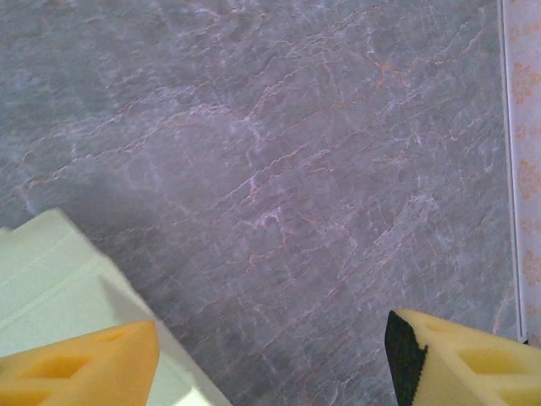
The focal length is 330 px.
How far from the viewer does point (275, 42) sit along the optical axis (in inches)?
9.86

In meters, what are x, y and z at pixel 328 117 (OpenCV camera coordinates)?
(0.052, -0.073, 0.278)

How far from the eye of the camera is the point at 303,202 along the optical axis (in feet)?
0.885

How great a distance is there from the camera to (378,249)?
1.031ft

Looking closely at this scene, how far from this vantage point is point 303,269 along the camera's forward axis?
10.74 inches

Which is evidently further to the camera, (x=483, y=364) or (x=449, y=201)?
(x=449, y=201)

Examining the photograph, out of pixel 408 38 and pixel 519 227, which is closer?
pixel 408 38

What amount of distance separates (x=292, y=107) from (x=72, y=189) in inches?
6.48

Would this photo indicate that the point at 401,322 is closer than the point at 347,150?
Yes

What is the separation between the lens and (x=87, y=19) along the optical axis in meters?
0.190

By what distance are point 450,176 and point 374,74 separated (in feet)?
0.493

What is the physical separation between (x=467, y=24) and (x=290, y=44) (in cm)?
24.6

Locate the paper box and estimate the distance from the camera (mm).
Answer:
[51, 271], 144 mm

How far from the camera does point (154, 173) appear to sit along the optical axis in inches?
8.36

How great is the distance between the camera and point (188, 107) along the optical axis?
8.71 inches

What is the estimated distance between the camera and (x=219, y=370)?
240 millimetres

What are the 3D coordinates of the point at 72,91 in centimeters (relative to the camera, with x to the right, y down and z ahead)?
(-11.1, -6.4, 18.9)

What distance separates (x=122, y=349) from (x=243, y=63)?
214 mm
